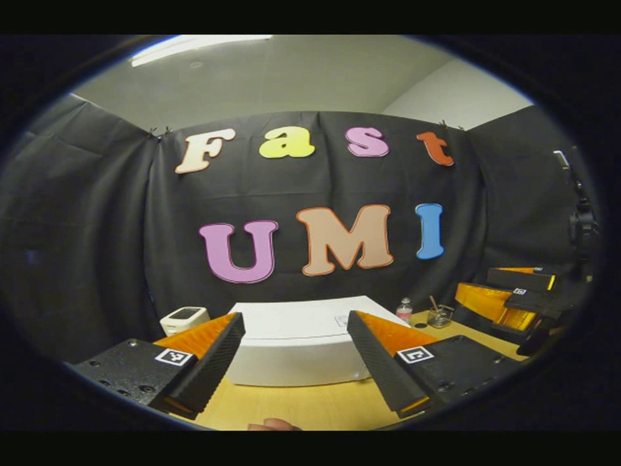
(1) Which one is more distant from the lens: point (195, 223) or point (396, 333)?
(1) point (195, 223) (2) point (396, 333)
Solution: 1
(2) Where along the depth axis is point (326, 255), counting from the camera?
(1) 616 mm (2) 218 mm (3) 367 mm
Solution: 1
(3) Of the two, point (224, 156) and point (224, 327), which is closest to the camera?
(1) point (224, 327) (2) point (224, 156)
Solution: 1
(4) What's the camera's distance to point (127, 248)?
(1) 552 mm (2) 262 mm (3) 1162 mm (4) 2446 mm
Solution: 1
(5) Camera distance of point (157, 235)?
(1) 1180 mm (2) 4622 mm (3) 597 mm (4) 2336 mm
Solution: 3
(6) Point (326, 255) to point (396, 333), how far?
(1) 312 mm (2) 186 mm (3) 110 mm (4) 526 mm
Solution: 4
